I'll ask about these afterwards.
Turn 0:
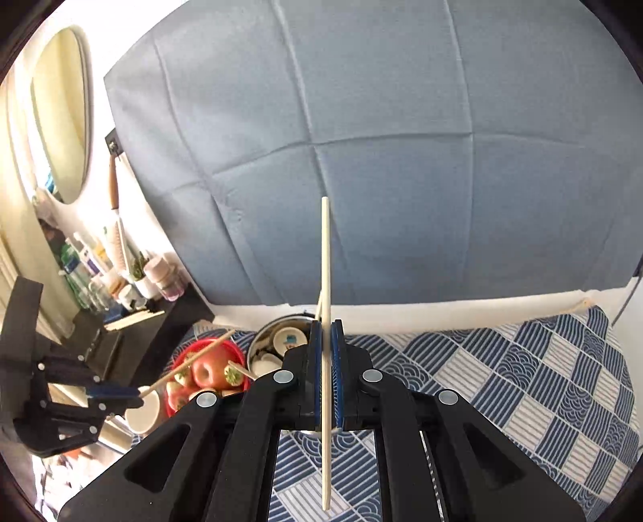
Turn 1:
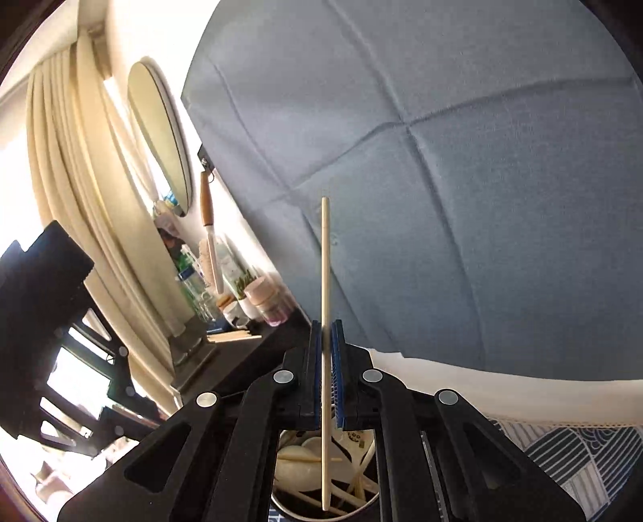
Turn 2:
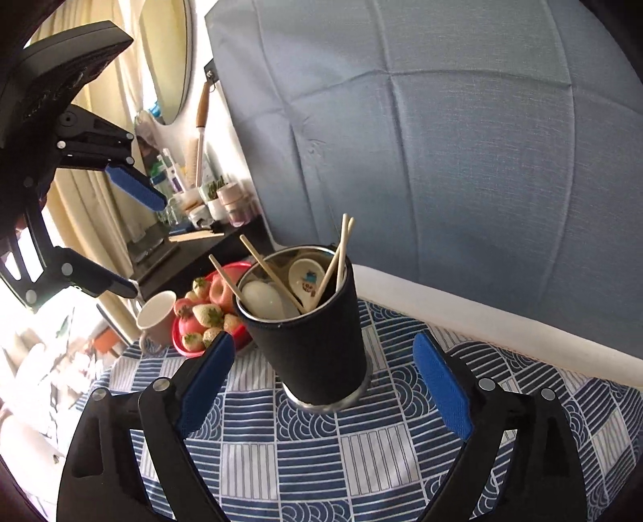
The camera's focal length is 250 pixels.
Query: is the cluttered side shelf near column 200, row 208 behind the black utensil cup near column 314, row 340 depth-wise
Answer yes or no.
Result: Yes.
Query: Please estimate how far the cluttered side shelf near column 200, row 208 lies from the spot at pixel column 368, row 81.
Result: 57.2 cm.
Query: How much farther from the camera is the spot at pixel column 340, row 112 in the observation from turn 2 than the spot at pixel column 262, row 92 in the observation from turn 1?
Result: 4.8 cm.
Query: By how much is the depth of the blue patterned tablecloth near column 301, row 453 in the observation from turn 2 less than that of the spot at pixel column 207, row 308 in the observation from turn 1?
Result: 50.7 cm.
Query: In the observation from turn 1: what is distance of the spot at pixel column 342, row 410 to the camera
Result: 6.6 cm.
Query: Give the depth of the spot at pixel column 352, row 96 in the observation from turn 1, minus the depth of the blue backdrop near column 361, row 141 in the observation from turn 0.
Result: -10.0 cm.
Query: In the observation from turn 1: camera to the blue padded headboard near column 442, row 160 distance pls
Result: 15.9 cm.
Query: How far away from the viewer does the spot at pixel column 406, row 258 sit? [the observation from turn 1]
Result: 24.5 cm.
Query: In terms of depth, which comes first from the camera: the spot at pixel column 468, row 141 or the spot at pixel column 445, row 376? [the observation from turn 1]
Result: The spot at pixel column 468, row 141.
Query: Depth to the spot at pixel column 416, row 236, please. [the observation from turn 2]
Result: 32.9 cm.
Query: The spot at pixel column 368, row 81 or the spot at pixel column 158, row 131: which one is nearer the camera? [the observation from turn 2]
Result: The spot at pixel column 368, row 81.
